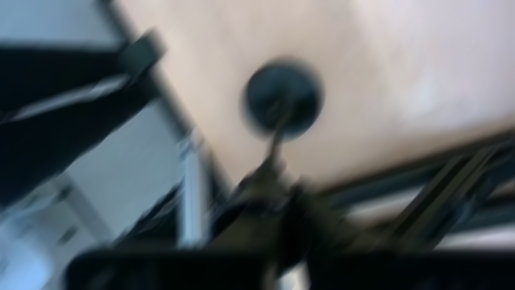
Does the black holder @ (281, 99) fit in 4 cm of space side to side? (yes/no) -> No.
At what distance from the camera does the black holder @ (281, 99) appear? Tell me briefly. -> About 22.5 cm.
